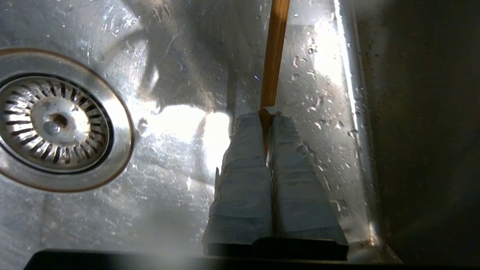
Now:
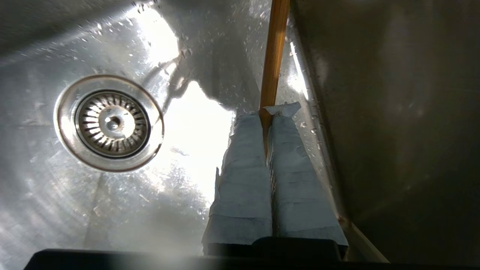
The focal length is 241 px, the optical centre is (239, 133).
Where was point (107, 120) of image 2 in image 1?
[46, 118]
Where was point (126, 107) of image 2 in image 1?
[74, 99]
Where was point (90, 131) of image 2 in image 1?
[20, 136]
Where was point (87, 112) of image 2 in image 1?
[11, 107]
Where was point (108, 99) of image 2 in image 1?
[42, 87]
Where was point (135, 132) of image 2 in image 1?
[93, 135]
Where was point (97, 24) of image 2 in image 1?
out of view
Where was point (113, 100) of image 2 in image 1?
[50, 89]
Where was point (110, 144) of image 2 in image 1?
[56, 154]
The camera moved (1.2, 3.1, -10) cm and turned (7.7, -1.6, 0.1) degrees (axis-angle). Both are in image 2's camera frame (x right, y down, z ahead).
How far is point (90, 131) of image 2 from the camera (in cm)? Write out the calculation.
Same point in image 1: (20, 136)
Lens distortion: small
Corrected for the turn = (20, 136) rotated by (-7.7, 1.6, -0.1) degrees = (30, 169)
Parallax in x = 30 - 90 = -60 px
Pixels from centre = 30 - 239 = -209 px
Depth = (focal length × move right - pixels from centre × move ahead) / parallax = (241 × 1.2 - (-209) × (-10)) / (-60) = (289.2 - 2090) / (-60) = -1800.8 / (-60) = 30.0 cm
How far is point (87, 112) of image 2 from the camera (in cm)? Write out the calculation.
Same point in image 1: (11, 107)
Lens distortion: small
Corrected for the turn = (11, 107) rotated by (-7.7, 1.6, -0.1) degrees = (25, 140)
Parallax in x = 25 - 87 = -62 px
Pixels from centre = 25 - 239 = -214 px
Depth = (focal length × move right - pixels from centre × move ahead) / parallax = (241 × 1.2 - (-214) × (-10)) / (-62) = (289.2 - 2140) / (-62) = -1850.8 / (-62) = 29.9 cm
